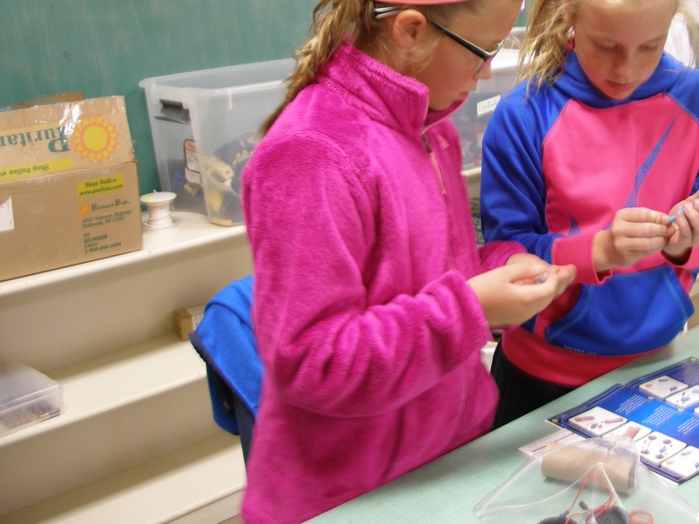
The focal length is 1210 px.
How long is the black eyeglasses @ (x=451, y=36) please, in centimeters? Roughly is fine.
Approx. 14 centimeters.
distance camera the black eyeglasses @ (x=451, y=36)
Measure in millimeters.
Approx. 1356 millimeters.
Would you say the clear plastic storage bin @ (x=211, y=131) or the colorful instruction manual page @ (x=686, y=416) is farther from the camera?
The clear plastic storage bin.
